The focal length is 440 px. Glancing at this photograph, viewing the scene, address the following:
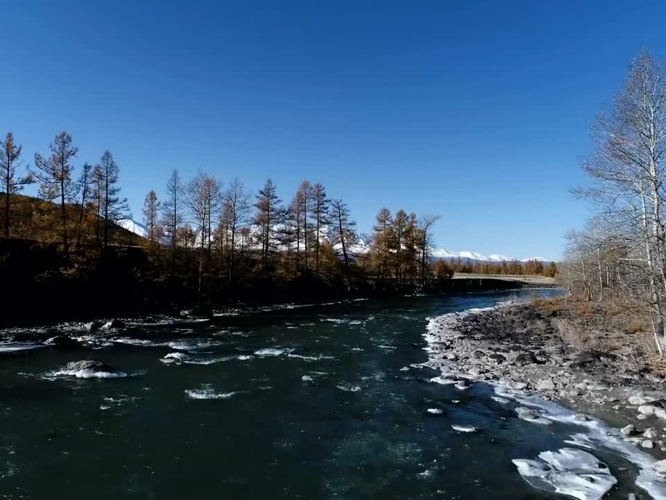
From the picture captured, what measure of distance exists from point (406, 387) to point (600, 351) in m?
8.50

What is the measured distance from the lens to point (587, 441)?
9532 millimetres

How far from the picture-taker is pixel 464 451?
904 cm

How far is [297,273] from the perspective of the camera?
1980 inches

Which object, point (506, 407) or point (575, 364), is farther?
point (575, 364)

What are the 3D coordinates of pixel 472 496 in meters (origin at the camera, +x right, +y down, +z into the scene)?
(2.21, 3.95, 7.21)

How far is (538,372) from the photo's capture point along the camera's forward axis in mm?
14974

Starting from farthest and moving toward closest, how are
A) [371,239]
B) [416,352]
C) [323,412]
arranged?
[371,239], [416,352], [323,412]

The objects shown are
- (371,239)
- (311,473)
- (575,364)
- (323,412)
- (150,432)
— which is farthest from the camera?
(371,239)

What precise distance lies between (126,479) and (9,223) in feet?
116

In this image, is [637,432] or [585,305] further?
[585,305]

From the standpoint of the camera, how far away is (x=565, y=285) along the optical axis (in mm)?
61882

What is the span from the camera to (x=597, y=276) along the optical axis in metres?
43.9

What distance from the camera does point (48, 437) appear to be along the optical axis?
8887mm

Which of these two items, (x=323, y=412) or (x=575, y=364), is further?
(x=575, y=364)

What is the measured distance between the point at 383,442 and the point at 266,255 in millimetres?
39095

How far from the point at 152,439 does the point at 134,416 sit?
1676 mm

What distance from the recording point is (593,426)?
1037 cm

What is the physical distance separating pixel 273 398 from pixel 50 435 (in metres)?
5.49

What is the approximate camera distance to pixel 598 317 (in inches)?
1078

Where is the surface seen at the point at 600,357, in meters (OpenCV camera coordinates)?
(9.36, 3.79, 16.23)

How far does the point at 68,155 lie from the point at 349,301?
103 feet

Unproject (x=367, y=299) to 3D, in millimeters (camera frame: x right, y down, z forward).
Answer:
(3916, 5887, 52277)
